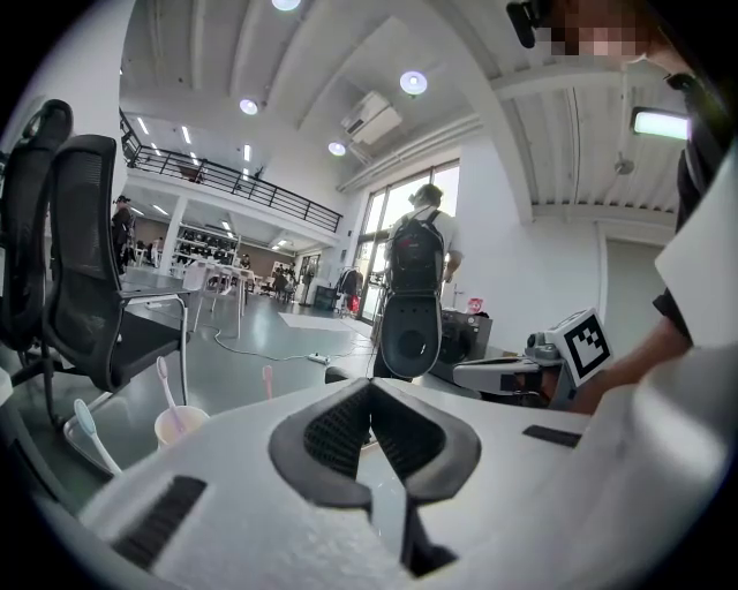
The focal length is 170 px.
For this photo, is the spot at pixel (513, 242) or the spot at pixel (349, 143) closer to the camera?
spot at pixel (513, 242)
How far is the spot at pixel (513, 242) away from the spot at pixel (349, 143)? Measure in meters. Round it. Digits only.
5.2
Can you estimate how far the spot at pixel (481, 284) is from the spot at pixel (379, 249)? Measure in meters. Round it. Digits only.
3.0
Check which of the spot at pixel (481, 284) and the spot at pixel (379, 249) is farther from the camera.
spot at pixel (379, 249)
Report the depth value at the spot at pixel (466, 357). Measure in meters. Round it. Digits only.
1.7
